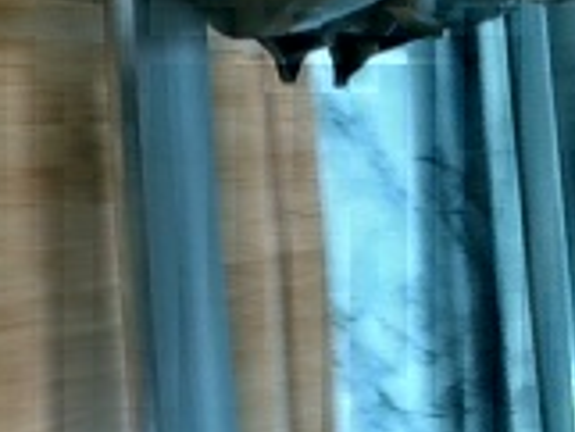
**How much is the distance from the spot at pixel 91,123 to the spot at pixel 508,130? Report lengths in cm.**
18.6 centimetres

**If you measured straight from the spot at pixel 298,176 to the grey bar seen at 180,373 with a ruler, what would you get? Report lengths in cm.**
8.9 centimetres

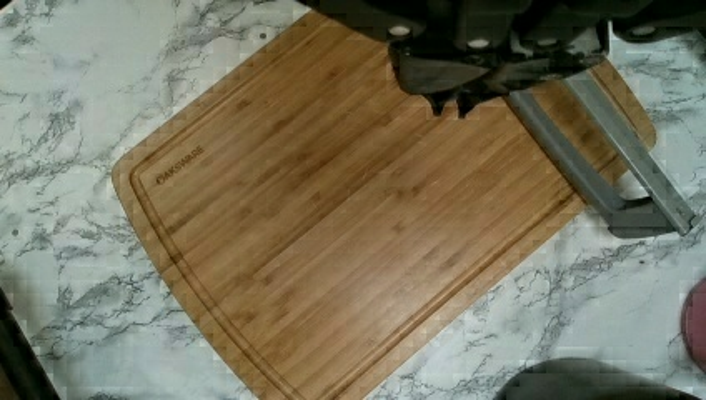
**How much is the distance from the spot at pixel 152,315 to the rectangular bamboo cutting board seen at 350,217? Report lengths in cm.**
18.8 centimetres

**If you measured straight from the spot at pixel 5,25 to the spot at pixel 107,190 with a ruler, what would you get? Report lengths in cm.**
18.9 centimetres

